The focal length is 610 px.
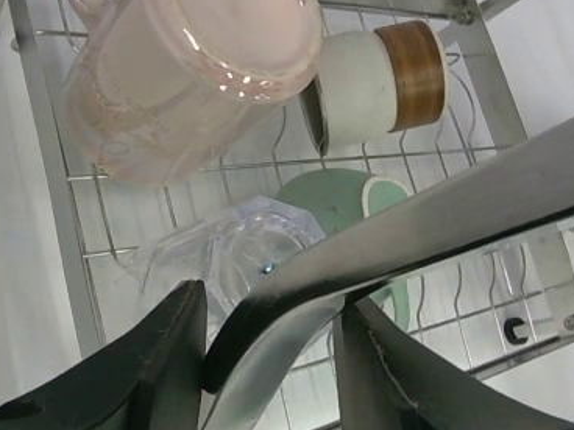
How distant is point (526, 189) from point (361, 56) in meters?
0.302

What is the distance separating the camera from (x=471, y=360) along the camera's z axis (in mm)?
489

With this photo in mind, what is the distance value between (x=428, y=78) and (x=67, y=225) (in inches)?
9.10

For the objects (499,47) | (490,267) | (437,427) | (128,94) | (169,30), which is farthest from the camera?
(499,47)

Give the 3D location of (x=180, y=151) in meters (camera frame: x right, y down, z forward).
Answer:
(-0.052, -0.030, 0.293)

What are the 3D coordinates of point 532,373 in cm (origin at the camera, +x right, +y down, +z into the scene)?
(20.9, 13.5, 52.3)

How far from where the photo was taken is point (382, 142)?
0.495m

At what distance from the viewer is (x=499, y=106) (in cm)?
55.2

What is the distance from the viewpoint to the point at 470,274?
518 millimetres

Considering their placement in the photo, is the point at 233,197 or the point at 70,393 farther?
the point at 233,197

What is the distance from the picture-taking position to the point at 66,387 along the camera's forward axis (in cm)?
8.2

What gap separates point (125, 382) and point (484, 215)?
0.189 feet

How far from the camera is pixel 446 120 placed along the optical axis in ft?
1.832

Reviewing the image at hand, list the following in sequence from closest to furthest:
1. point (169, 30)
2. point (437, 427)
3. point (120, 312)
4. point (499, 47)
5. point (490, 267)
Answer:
1. point (437, 427)
2. point (169, 30)
3. point (120, 312)
4. point (490, 267)
5. point (499, 47)

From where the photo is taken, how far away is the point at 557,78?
69.2cm

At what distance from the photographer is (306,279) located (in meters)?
0.116

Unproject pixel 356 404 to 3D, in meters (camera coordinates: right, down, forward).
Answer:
(0.012, 0.033, 0.107)

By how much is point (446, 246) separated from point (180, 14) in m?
0.167

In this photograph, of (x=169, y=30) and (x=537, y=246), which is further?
(x=537, y=246)

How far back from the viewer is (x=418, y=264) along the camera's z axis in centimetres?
9.9

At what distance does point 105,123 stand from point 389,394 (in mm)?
238

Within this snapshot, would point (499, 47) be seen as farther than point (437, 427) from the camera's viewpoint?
Yes
